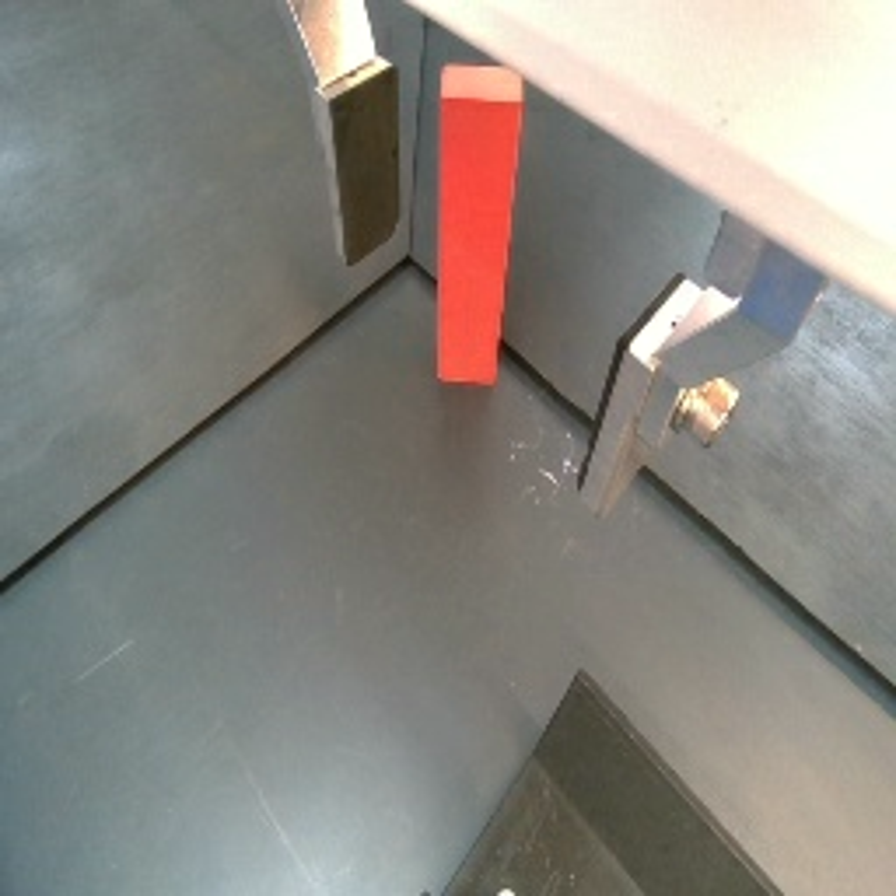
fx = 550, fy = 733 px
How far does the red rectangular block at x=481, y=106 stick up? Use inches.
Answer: approx. 5.9 in
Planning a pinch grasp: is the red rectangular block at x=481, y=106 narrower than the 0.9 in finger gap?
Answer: no
